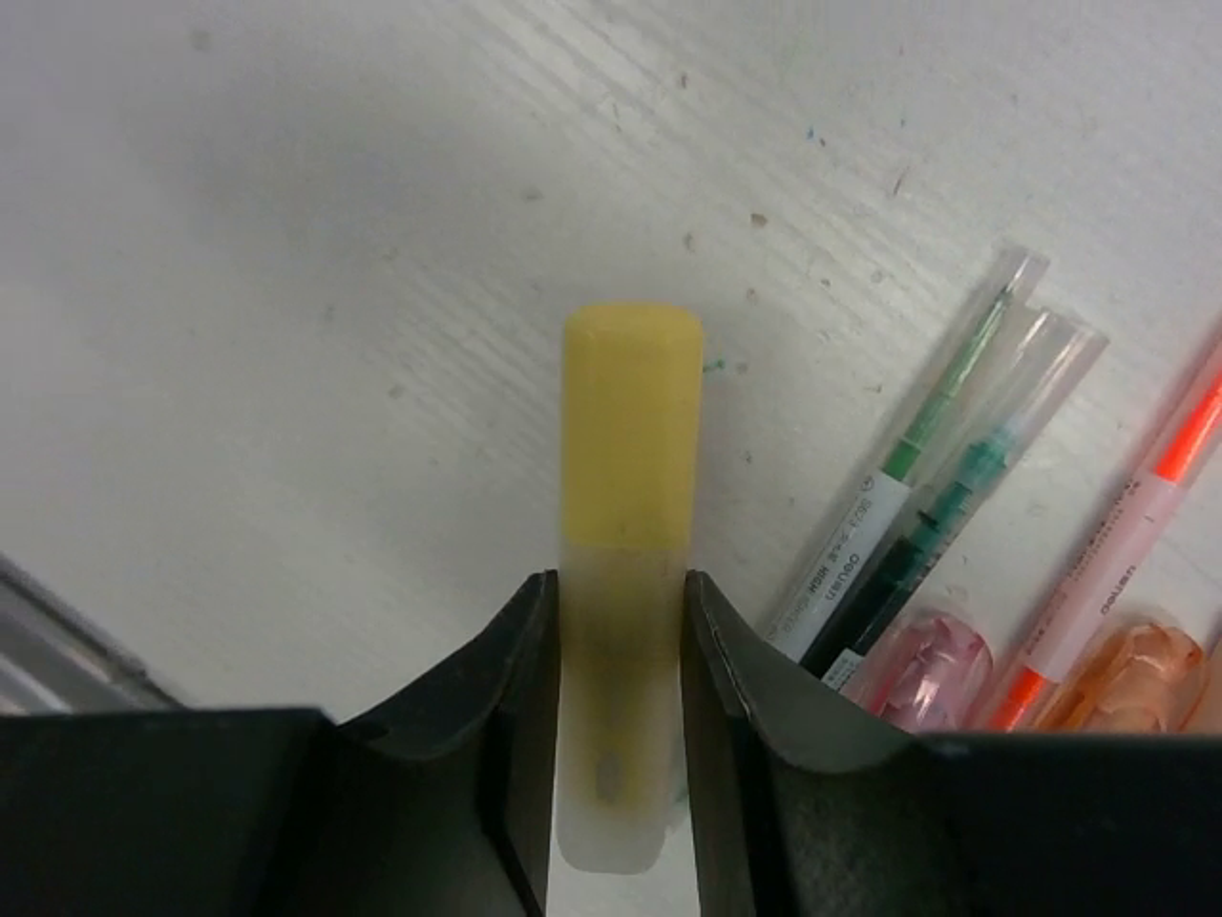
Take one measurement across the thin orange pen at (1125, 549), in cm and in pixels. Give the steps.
True span ≈ 1.1 cm
Edges: (1097, 530), (1141, 560)
Span in pixels = √((1141 - 1097)² + (560 - 530)²) = 53 px
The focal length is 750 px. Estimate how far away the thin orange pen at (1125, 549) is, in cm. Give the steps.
Depth = focal length × true span / span in pixels = 750 × 1.1 / 53 = 15.6 cm
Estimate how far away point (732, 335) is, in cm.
16.6
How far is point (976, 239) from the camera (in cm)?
15.5
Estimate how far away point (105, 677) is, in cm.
20.7
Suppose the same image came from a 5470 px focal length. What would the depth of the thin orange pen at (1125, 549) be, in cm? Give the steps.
Depth = focal length × true span / span in pixels = 5470 × 1.1 / 53 = 113.5 cm
